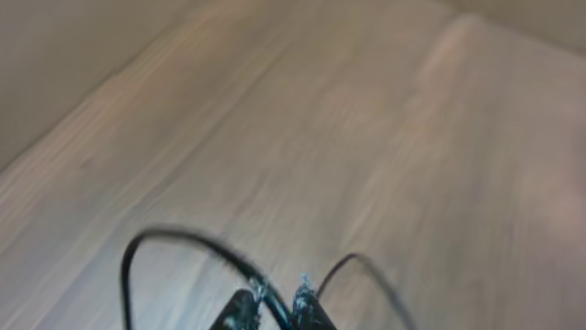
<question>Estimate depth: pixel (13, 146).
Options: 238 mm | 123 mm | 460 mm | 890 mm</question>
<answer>460 mm</answer>
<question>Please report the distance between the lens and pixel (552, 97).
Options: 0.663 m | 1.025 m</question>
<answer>0.663 m</answer>
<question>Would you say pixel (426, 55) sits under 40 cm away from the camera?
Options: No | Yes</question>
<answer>No</answer>
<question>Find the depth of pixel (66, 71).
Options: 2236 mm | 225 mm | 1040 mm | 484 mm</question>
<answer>484 mm</answer>
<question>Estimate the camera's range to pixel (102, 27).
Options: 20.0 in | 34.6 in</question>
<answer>20.0 in</answer>
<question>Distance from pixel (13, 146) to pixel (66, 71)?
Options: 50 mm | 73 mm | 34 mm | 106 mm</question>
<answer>106 mm</answer>
